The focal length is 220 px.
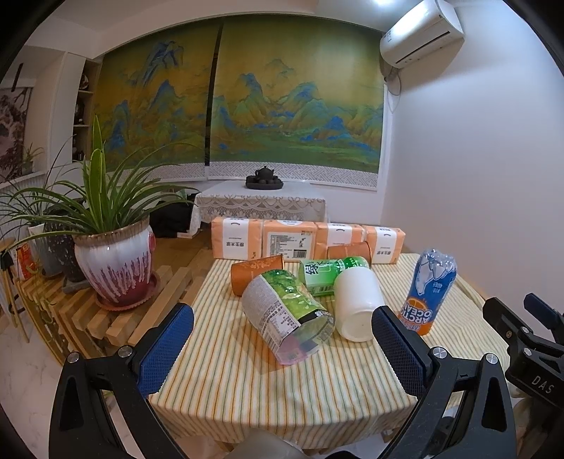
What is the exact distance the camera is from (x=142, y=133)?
5.083ft

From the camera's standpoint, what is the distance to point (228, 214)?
3.811 feet

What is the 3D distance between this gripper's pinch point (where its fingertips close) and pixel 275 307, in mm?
107

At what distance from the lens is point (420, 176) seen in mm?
1278

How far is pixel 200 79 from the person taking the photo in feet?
4.609

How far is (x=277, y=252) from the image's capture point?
47.6 cm

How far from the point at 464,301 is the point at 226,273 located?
516mm

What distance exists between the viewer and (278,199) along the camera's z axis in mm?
1138

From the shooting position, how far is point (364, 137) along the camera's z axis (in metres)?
1.649

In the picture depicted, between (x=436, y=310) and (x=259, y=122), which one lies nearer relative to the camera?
(x=436, y=310)

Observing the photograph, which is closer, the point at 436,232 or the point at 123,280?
the point at 123,280

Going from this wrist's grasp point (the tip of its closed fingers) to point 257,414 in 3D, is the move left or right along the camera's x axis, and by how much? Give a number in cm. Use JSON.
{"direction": "left", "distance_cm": 2.6}

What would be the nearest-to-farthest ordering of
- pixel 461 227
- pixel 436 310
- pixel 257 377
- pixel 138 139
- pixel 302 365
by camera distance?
pixel 257 377 → pixel 302 365 → pixel 436 310 → pixel 461 227 → pixel 138 139

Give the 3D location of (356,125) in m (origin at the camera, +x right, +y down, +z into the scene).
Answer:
(0.636, -0.990, 1.610)

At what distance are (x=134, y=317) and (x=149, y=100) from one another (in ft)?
6.857

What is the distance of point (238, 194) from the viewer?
1153 millimetres

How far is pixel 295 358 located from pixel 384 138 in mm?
1969

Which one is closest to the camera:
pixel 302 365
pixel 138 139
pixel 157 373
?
pixel 157 373

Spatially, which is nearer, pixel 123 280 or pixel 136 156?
pixel 123 280

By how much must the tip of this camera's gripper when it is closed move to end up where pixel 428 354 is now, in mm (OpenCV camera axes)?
(58, 11, -68)

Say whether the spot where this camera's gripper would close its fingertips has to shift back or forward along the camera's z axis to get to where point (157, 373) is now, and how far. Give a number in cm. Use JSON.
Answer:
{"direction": "back", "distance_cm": 6.8}

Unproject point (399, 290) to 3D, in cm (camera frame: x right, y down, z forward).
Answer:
(24.3, 10.5, 39.9)

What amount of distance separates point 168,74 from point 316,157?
1.618 metres

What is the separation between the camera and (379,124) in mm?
1596

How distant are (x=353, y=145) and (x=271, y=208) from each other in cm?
106.6

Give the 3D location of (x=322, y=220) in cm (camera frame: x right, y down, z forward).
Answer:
(20.8, -10.4, 115.6)

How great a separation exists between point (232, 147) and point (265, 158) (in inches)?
11.75
